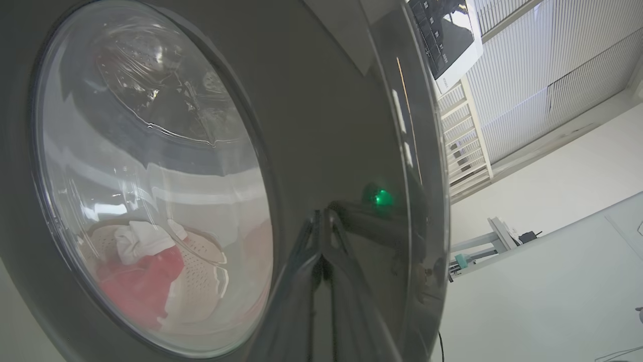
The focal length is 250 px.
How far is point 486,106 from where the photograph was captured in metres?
1.860

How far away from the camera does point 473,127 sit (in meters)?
2.053

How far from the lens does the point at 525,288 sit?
1.159 m

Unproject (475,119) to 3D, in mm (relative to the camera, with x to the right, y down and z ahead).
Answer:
(1258, -454, 1939)

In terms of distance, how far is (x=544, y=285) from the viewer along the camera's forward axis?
3.632 ft

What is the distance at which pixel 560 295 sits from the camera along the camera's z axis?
1.046 m

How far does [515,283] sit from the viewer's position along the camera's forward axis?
1198 mm

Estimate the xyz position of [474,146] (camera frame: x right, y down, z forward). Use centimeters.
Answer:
(139.8, -26.2, 218.1)

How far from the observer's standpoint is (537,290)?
1.118 m

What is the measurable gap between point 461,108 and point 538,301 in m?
1.418

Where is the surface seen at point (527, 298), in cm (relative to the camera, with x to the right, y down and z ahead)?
(100.6, 59.6, 113.4)

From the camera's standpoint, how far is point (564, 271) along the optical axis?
1069 millimetres

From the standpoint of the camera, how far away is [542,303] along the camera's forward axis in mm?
1083
